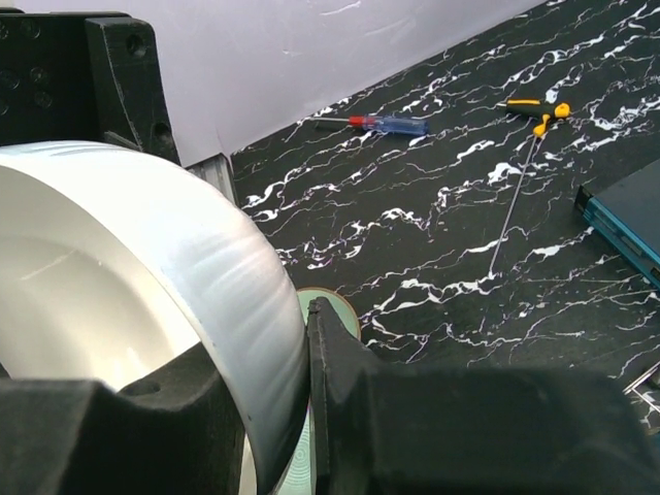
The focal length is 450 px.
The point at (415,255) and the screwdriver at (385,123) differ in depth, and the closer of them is the point at (415,255).
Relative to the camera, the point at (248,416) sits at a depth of 0.084 m.
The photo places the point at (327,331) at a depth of 0.106 m.
